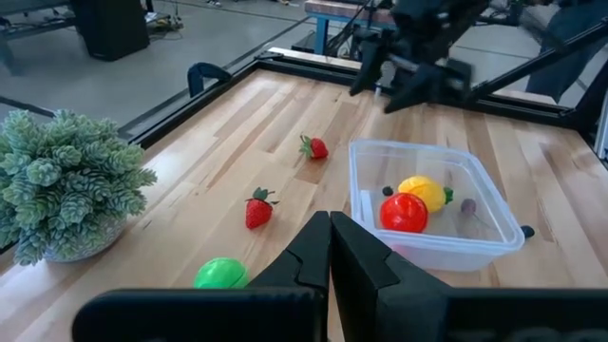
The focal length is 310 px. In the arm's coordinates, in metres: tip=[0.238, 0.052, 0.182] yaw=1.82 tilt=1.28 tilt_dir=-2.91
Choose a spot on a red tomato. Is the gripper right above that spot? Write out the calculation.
Red tomato: pixel (404, 213)
Going straight down, the gripper lands: below the picture
Error right in the picture ≈ 0.108 m
Error up in the picture ≈ 0.173 m
Picture right, in the arm's axes = (cos(yaw), sin(yaw)) = (cos(1.82), sin(1.82)) = (-0.247, 0.969)
Picture up, in the arm's axes = (-sin(yaw), cos(yaw)) = (-0.969, -0.247)
Move = error right · picture right + error up · picture up = 0.108 · (-0.247, 0.969) + 0.173 · (-0.969, -0.247) = (-0.194, 0.062) m
Target = tip + move = (0.238, 0.052) + (-0.194, 0.062) = (0.044, 0.114) m
Length of the move = √((-0.194)² + 0.062²) = 0.204 m
Lined up (within 0.02 m)? 0.204 ≥ 0.02, so no
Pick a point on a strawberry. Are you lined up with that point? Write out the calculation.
Strawberry: pixel (258, 213)
Going straight down, the gripper lands: below the picture
Error right in the picture ≈ -0.056 m
Error up in the picture ≈ 0.188 m
Picture right, in the arm's axes = (cos(yaw), sin(yaw)) = (cos(1.82), sin(1.82)) = (-0.247, 0.969)
Picture up, in the arm's axes = (-sin(yaw), cos(yaw)) = (-0.969, -0.247)
Move = error right · picture right + error up · picture up = -0.056 · (-0.247, 0.969) + 0.188 · (-0.969, -0.247) = (-0.168, -0.101) m
Target = tip + move = (0.238, 0.052) + (-0.168, -0.101) = (0.070, -0.049) m
Length of the move = √((-0.168)² + (-0.101)²) = 0.196 m
Lined up (within 0.02 m)? 0.196 ≥ 0.02, so no
